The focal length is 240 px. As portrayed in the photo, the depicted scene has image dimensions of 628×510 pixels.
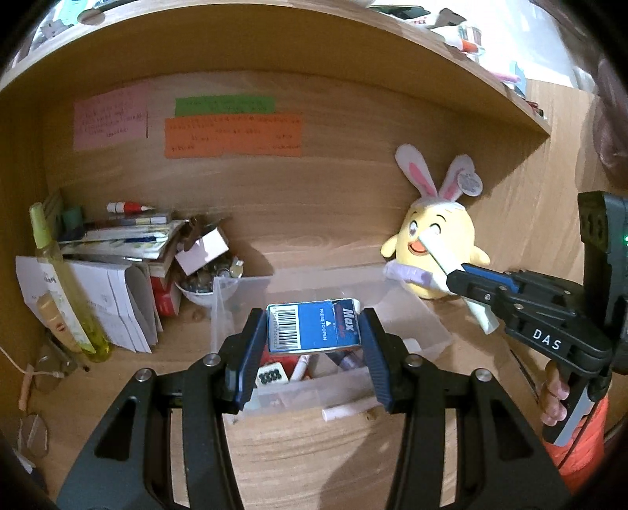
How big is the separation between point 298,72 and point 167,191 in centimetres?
26.4

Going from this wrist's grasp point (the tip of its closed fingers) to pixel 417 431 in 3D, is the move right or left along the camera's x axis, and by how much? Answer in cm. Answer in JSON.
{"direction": "right", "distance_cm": 2.8}

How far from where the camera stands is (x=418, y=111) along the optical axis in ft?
1.169

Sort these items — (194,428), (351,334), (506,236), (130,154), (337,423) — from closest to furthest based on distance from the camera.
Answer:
(194,428) < (351,334) < (337,423) < (130,154) < (506,236)

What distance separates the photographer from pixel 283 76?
0.277 metres

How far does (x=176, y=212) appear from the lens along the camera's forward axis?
1.082 ft

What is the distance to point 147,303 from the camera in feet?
0.823

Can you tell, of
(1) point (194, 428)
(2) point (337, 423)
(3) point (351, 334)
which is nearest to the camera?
(1) point (194, 428)

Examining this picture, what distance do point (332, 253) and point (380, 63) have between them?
1.107 feet

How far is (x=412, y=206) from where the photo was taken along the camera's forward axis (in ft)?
1.340

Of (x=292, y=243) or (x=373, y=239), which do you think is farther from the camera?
(x=373, y=239)

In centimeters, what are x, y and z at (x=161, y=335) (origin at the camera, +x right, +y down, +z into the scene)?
(-21.5, 11.5, 27.7)

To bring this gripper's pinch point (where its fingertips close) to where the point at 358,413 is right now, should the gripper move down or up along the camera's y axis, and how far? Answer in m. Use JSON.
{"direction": "down", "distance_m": 0.144}

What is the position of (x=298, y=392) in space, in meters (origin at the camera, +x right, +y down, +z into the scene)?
(-0.013, 0.124, 0.190)

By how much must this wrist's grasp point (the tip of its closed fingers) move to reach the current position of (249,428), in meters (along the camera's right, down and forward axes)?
(-0.066, 0.147, 0.065)

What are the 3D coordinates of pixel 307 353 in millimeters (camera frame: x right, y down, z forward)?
(-3, 49, 113)

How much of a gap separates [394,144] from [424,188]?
9.7cm

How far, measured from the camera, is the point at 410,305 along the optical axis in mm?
311

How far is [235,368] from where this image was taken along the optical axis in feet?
0.246

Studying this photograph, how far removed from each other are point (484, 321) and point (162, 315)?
38.1cm

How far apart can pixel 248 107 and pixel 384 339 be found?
336 millimetres

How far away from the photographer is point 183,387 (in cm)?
6.2

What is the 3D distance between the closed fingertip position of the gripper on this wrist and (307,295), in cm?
20.9

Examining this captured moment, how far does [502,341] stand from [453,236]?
221 millimetres

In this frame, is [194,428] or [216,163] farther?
[216,163]

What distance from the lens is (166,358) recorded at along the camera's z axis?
0.248 metres

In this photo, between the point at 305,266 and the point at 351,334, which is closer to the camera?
the point at 351,334
